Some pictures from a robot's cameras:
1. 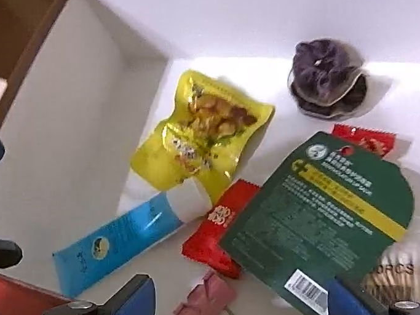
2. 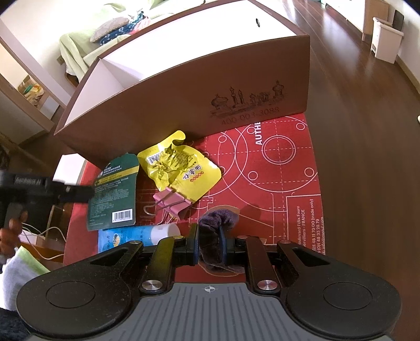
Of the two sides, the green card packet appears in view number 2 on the left.
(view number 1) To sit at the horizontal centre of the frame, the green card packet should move left.
